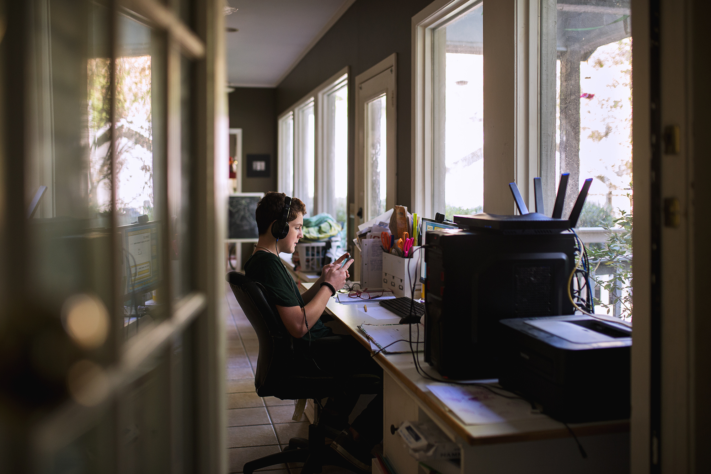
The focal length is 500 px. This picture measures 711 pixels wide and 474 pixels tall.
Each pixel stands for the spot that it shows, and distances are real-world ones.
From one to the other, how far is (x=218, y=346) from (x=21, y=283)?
55 cm

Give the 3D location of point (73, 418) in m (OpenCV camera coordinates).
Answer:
(-0.26, 0.17, 0.46)

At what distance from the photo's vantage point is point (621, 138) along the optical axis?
1683 millimetres

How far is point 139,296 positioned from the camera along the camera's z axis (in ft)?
4.06

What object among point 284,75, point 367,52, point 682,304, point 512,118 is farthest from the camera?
point 284,75

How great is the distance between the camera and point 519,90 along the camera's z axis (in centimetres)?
204

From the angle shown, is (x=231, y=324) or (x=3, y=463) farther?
(x=231, y=324)

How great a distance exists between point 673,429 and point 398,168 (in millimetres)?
2368

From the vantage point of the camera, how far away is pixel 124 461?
629 mm

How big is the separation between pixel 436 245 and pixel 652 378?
63cm

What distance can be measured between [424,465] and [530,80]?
1.52 meters

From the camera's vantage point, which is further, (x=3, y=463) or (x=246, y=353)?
(x=246, y=353)

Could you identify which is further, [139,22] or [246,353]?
[246,353]

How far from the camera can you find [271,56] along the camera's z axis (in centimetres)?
616

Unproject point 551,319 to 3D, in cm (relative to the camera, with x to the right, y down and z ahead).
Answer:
(55, 23, 140)

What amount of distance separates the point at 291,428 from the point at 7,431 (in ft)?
8.64

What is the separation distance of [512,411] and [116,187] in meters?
1.03

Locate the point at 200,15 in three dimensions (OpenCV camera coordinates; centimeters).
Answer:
(-29, -41, 93)

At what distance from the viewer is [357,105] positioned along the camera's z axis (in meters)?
3.93

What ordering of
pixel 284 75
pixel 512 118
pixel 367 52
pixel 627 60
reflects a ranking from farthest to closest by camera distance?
pixel 284 75 > pixel 367 52 > pixel 512 118 > pixel 627 60

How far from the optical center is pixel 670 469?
107 centimetres

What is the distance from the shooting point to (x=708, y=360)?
1027 mm

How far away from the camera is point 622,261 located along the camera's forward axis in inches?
66.0
